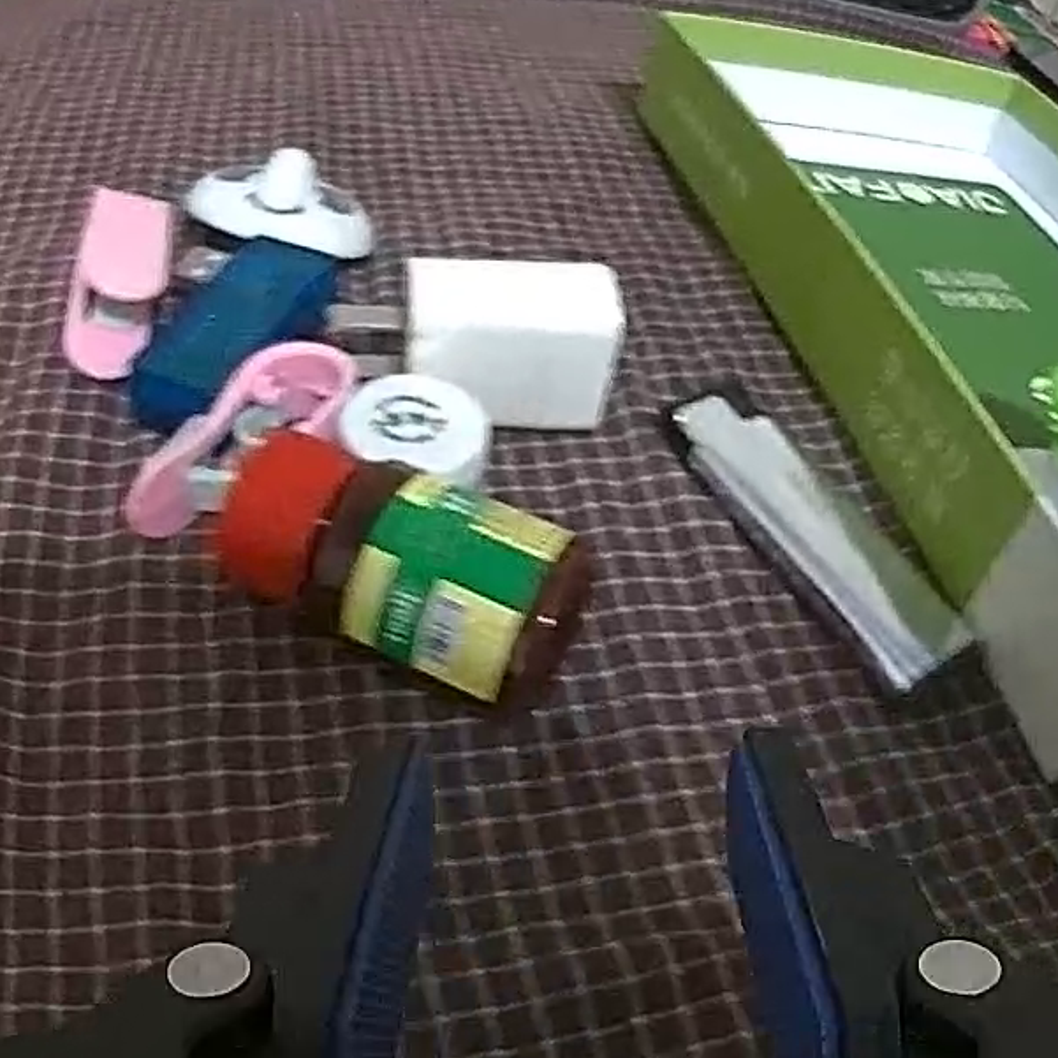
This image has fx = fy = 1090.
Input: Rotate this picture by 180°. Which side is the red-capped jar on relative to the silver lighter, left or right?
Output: right
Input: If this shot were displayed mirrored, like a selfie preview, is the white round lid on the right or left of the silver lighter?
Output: right
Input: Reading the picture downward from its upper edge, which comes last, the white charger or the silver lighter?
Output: the silver lighter
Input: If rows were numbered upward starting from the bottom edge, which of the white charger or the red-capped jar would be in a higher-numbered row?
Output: the white charger
